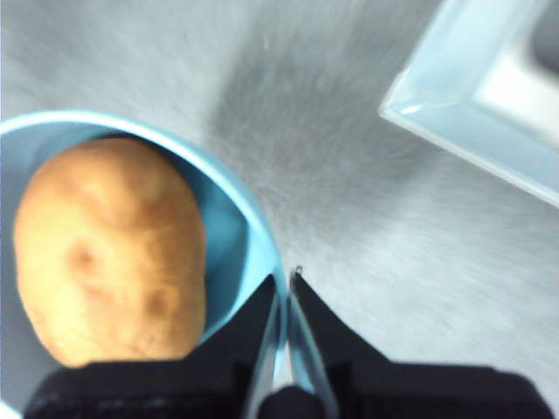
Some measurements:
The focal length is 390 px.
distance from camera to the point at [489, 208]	20 centimetres
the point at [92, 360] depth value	12 centimetres
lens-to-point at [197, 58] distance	22 centimetres
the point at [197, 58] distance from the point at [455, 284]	19 centimetres
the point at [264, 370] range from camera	9 centimetres
